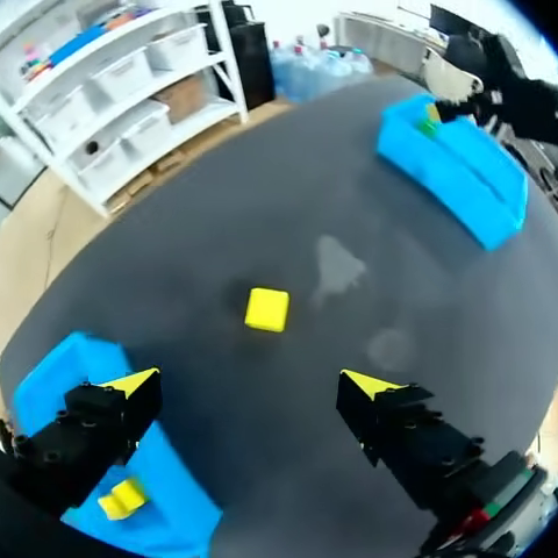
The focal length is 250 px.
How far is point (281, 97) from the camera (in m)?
1.454
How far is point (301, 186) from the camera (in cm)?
27.9
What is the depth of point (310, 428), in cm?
19.0
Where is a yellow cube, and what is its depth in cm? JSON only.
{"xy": [266, 305], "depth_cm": 20.6}
